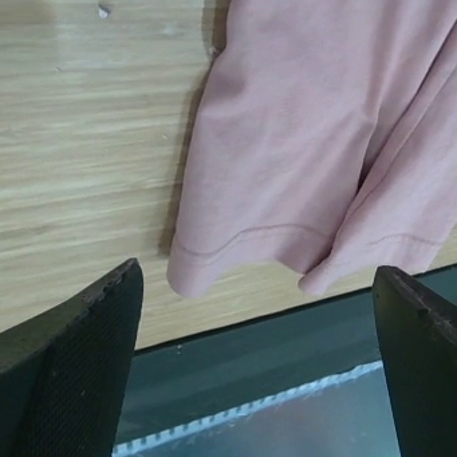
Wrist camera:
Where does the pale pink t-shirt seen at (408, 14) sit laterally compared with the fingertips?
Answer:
Roughly 2.6 inches right for the pale pink t-shirt seen at (408, 14).
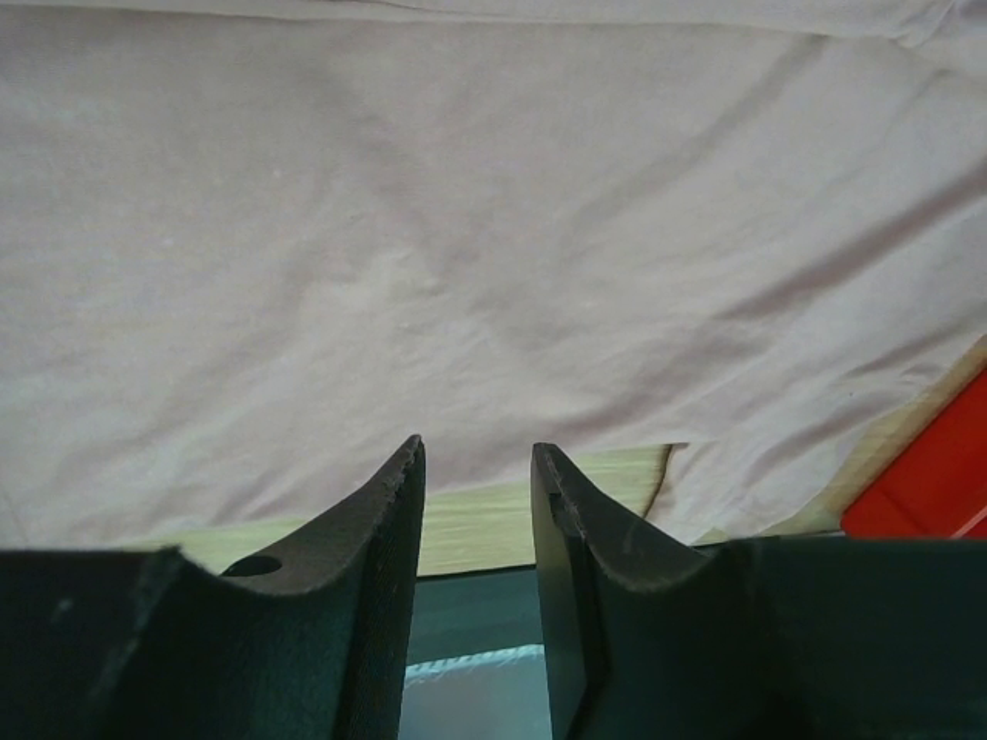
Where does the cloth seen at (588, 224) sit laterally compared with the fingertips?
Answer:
Roughly 1.8 inches right for the cloth seen at (588, 224).
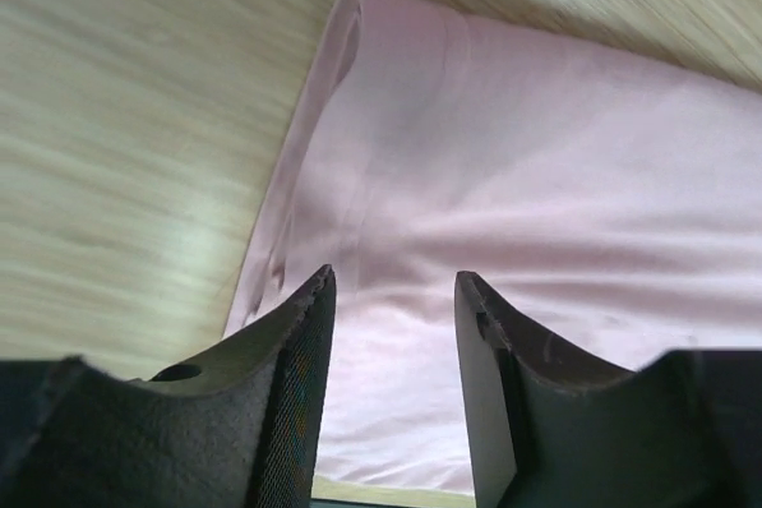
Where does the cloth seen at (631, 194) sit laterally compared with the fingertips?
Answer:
Roughly 3.3 inches right for the cloth seen at (631, 194).
